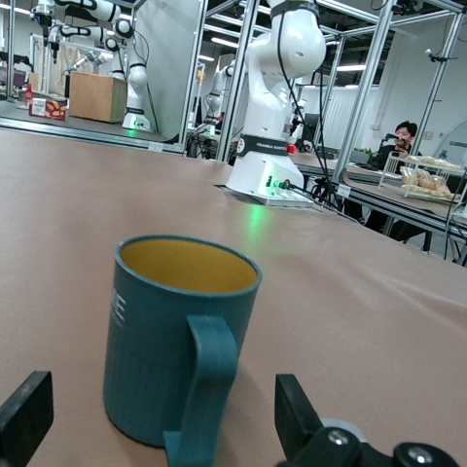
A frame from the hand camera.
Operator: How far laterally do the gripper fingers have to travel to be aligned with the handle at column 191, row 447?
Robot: 1.1 cm to the right
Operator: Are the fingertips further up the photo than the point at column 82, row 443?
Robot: yes
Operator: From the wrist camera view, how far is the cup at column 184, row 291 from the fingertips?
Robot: 4.0 cm
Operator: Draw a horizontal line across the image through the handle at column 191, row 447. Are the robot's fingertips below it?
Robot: no
